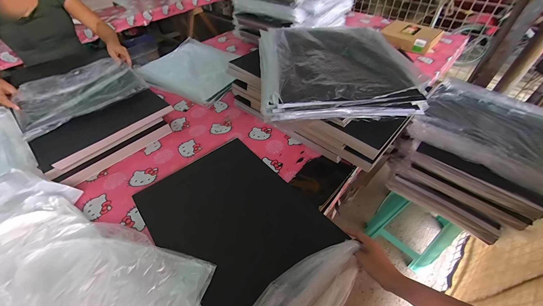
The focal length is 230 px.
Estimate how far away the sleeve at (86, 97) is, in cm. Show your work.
Edges: (16, 119), (131, 67)
Physical size ~ 45.1 cm
Apparent size = sqrt((131 - 16)**2 + (119 - 67)**2) = 126 px
Distance from the camera = focal length * physical size / apparent size = 230 * 45.1 / 126 = 82.3 cm
